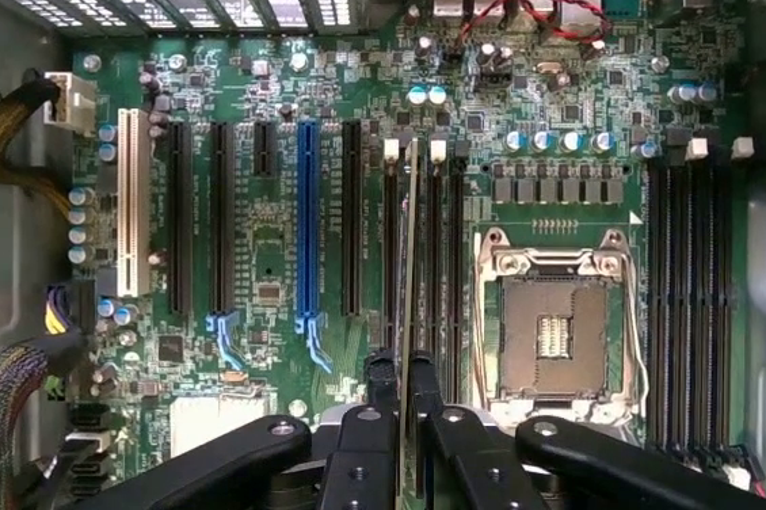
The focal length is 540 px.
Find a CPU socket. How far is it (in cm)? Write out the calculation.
Pixel: (551, 331)
Edge pixels: (476, 325), (636, 325)
Apparent size = 636 - 476 = 160 px
Real size ≈ 7.6 cm
Distance from the camera = focal length · real size / apparent size = 540 · 7.6 / 160 = 25.6 cm
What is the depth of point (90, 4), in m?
0.218
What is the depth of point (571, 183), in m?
0.245
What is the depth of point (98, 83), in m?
0.255
